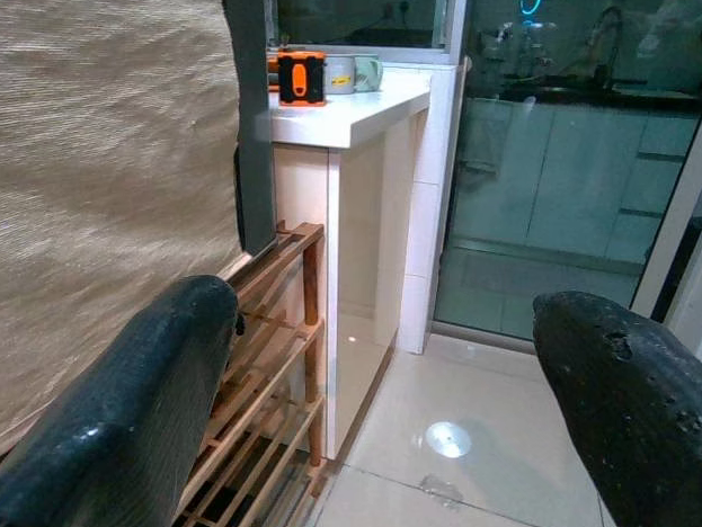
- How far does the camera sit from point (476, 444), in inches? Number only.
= 42.3
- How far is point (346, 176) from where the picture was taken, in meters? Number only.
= 0.708
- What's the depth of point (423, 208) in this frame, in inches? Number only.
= 44.7
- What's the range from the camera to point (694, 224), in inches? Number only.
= 42.6
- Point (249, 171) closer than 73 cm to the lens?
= Yep.
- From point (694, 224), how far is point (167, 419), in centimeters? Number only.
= 132.3
